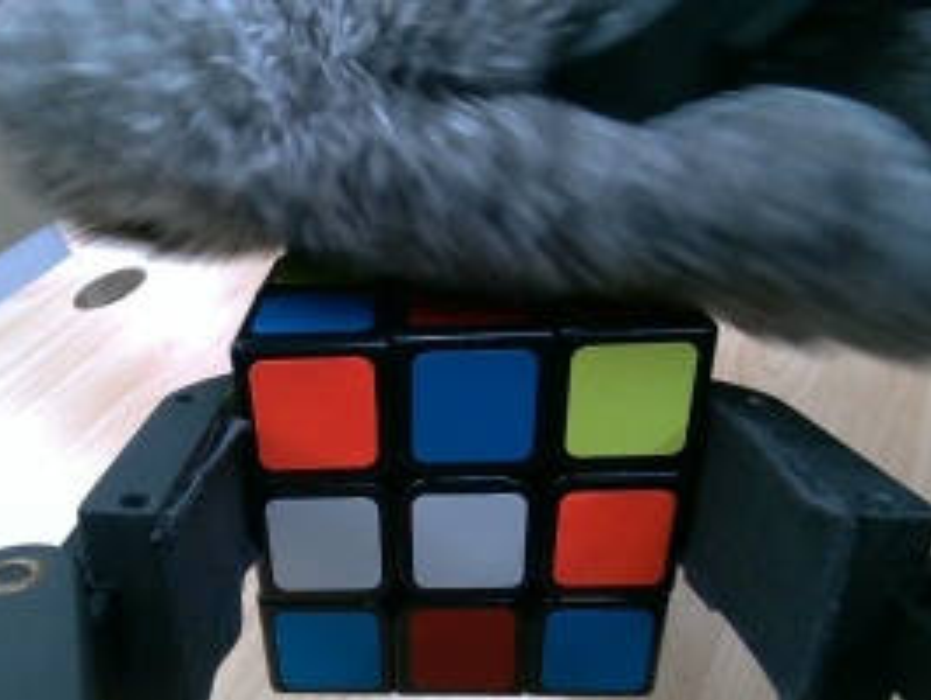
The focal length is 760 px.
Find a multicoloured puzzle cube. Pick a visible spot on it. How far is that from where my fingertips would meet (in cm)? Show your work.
Where the fingertips would meet: pixel (456, 463), depth ≈ 11.2 cm
Multicoloured puzzle cube: pixel (463, 509), depth ≈ 9.7 cm
Forward = object depth - fingertip depth = 9.7 - 11.2 = -1.5 cm
Right of the fingertips ≈ -0.1 cm
Down from the fingertips ≈ 0.5 cm
Distance = √(forward² + right² + down²) = √((-1.5)² + (-0.1)² + 0.5²) = 1.6 cm
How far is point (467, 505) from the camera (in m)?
0.097
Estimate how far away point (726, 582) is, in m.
0.091
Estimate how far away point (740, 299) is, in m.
0.094
